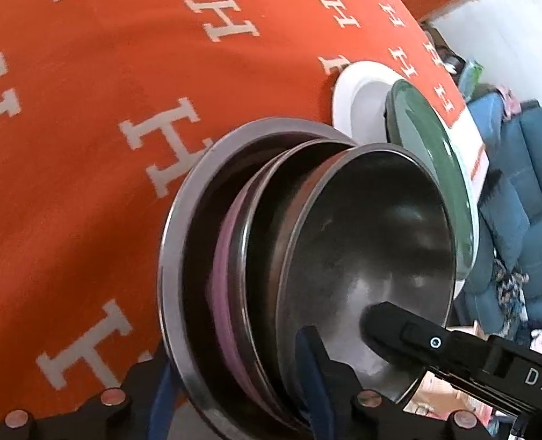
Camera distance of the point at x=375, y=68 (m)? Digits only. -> 0.275
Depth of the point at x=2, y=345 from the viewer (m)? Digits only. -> 0.093
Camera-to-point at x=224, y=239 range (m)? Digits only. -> 0.100
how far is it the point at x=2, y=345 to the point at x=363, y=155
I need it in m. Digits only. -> 0.163
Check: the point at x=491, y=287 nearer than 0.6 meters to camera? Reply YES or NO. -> NO
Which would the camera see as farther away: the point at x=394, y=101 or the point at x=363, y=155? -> point at x=394, y=101
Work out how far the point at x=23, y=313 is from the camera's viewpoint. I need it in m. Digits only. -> 0.102
